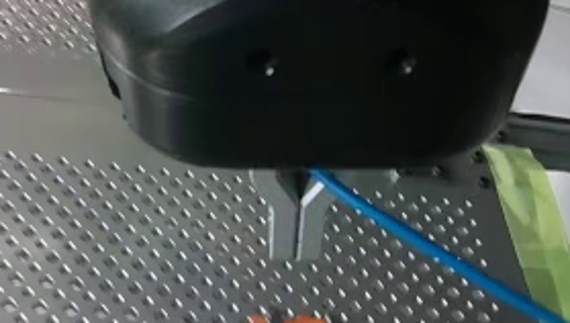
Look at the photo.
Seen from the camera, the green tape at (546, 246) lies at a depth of 20.8 in.
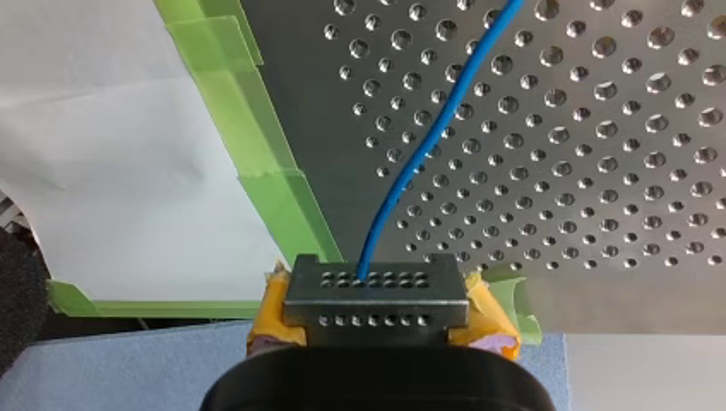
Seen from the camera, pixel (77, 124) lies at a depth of 12.8 in.
